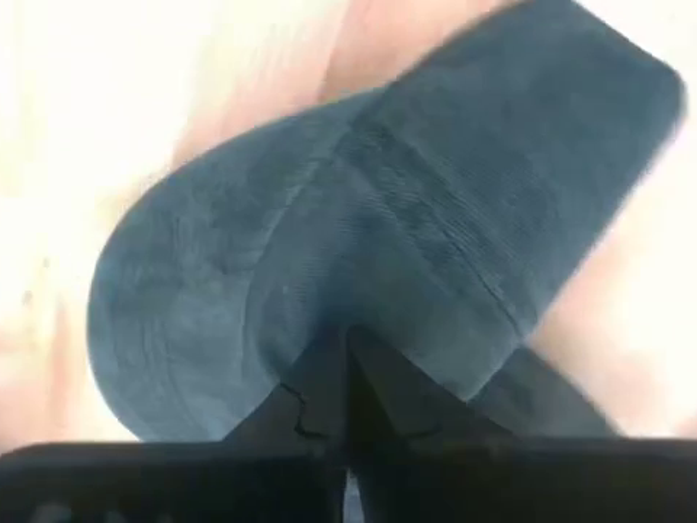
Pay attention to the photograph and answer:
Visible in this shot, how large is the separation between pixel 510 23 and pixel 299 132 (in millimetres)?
64

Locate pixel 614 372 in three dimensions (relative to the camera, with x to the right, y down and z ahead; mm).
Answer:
(100, 42, 188)

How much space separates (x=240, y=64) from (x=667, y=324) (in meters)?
0.174

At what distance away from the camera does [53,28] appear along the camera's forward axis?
0.160 meters

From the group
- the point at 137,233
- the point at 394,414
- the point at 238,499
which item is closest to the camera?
the point at 238,499

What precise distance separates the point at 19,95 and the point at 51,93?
0.048 ft

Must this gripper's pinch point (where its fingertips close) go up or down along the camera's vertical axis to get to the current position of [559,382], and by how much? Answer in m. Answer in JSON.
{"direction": "down", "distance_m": 0.027}

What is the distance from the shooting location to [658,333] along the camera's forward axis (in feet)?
0.586

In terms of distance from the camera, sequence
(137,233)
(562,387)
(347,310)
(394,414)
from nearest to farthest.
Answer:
1. (394,414)
2. (347,310)
3. (137,233)
4. (562,387)

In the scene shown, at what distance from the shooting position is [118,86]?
166 millimetres

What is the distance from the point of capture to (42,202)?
0.624 feet

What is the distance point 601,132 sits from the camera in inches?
5.43

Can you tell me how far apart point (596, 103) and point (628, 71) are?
0.036ft

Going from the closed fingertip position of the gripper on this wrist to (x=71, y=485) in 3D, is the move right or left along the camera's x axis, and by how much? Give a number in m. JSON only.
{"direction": "left", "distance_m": 0.021}

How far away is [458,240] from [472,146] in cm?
2.6

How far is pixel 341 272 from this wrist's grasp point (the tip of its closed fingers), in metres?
0.026

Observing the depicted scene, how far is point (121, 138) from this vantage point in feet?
0.570

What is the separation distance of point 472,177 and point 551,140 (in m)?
0.024

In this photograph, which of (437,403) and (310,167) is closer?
(437,403)

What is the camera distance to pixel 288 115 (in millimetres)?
148

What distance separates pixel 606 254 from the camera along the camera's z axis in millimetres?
168

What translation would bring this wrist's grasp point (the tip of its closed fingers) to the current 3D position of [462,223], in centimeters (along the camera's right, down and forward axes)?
(3.1, -3.0, 2.5)

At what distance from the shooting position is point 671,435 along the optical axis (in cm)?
19.6

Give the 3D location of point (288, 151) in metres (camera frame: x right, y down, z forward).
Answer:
(-0.019, -0.033, 0.143)

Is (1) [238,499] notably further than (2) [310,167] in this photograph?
No

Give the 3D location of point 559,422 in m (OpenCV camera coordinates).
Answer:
(0.076, 0.058, 0.178)

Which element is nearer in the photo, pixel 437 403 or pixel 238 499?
pixel 238 499
